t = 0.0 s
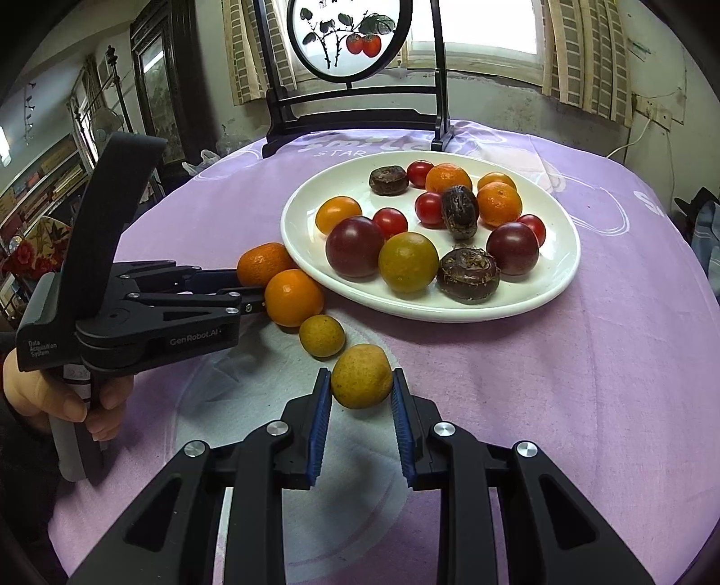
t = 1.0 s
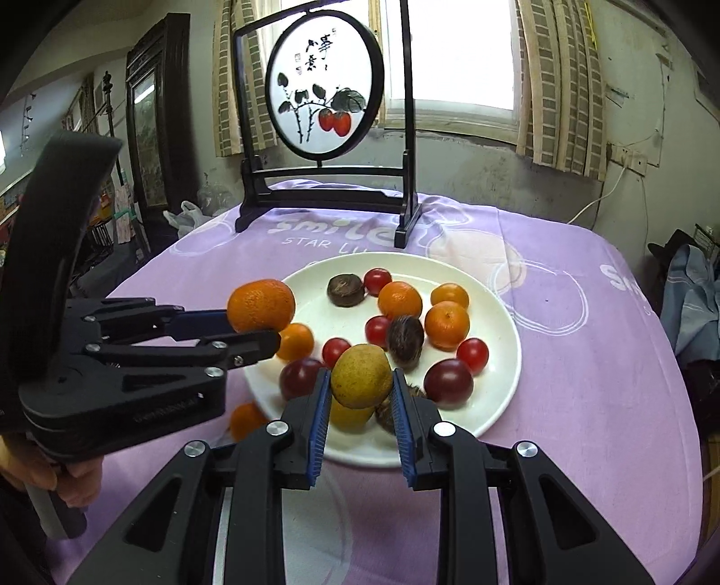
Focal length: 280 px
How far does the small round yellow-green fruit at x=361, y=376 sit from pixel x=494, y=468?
63 mm
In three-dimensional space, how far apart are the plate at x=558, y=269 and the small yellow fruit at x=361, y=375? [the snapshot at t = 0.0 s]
162 mm
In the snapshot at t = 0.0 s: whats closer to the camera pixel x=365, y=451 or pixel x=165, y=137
pixel x=365, y=451
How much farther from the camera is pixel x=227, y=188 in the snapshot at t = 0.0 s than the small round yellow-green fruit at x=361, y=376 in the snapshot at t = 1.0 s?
265 mm
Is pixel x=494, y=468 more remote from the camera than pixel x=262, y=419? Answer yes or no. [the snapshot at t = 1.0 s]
no
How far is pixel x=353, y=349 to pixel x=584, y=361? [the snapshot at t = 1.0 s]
261 mm
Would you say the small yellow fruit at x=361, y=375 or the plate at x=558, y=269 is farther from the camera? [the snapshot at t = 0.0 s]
the plate
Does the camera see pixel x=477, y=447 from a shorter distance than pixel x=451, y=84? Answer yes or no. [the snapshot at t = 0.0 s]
yes
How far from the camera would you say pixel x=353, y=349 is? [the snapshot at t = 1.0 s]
119 mm
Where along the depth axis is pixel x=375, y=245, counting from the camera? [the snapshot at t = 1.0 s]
425 mm
